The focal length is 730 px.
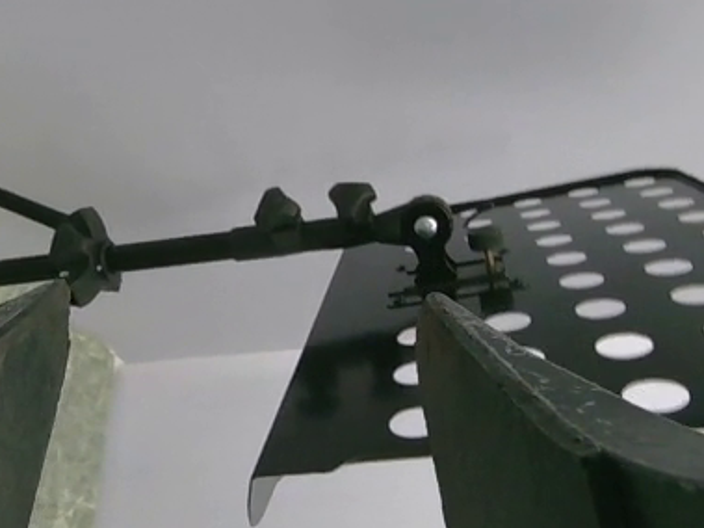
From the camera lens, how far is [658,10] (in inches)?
22.34

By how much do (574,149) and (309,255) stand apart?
0.318 metres

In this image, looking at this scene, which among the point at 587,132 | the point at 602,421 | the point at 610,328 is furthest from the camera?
the point at 587,132

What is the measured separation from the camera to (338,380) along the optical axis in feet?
1.106

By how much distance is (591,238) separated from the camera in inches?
18.34

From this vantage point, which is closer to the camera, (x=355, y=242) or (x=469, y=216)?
(x=355, y=242)

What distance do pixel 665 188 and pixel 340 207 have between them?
269mm

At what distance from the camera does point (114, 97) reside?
0.606 meters

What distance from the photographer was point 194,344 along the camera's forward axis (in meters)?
1.069

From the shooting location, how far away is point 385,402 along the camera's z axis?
305 mm

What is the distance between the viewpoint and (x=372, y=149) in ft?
2.276

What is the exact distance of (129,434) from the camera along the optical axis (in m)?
1.066

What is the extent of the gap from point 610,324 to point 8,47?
0.484 meters

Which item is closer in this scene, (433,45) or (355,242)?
(355,242)

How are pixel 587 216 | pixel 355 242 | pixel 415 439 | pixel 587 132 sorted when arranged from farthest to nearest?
pixel 587 132
pixel 587 216
pixel 355 242
pixel 415 439

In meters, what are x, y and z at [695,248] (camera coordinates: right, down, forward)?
(0.184, -0.009, 0.412)

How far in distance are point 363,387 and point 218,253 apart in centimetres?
17.0

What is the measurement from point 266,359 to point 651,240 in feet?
2.400

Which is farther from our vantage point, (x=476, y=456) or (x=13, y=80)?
(x=13, y=80)

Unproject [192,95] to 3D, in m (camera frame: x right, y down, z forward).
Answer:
(-0.139, -0.146, 0.614)

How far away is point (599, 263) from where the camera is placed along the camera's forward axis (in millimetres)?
420

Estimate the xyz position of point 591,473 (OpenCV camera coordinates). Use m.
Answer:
(0.022, 0.019, 0.072)
